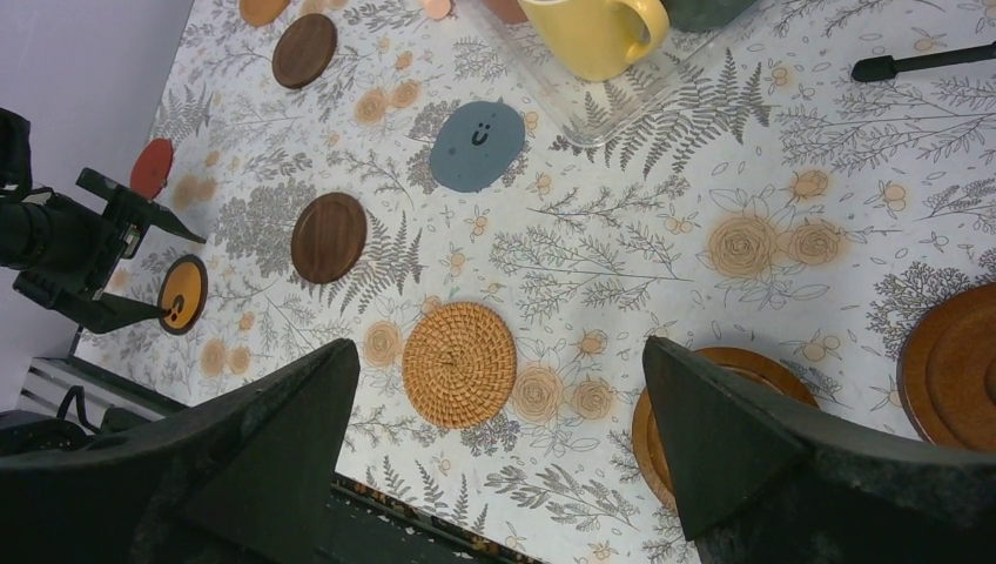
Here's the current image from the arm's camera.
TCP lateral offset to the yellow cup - right: 0.058 m
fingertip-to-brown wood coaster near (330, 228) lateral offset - left: 0.163 m
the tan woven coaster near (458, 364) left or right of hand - left
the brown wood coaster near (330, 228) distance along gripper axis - 0.270 m
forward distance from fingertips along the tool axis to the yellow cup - 0.261 m
